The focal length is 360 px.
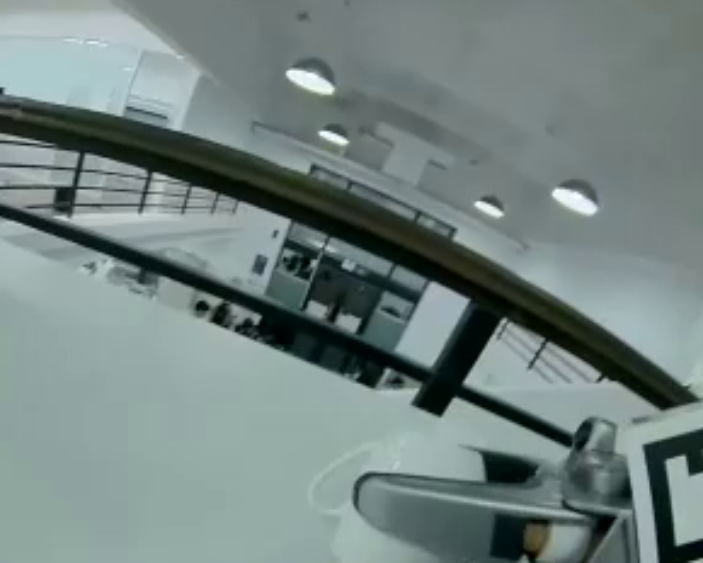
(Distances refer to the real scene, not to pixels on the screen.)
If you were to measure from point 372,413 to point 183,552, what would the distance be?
332 millimetres

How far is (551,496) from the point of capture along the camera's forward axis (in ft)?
0.434

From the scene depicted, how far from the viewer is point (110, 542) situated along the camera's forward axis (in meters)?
0.156

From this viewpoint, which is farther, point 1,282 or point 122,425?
point 1,282

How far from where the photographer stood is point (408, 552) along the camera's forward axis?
137mm

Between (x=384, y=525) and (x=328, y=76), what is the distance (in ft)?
13.051

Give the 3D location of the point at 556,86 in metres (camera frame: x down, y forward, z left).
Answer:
(-2.100, 3.594, -2.064)

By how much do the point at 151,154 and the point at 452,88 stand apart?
471.4cm

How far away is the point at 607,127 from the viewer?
11.859 feet

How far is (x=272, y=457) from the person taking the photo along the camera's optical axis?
0.999ft

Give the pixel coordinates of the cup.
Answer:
(401, 459)

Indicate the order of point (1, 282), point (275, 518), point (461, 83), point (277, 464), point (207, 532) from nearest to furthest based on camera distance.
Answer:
point (207, 532)
point (275, 518)
point (277, 464)
point (1, 282)
point (461, 83)

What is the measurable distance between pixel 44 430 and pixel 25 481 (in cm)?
5.5

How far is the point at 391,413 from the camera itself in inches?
19.80

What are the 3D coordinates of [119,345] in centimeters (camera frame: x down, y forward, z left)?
(6.1, 37.2, 26.4)

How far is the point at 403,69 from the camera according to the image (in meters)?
4.521

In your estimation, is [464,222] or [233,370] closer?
[233,370]

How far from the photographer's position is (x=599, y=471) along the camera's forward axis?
5.20 inches
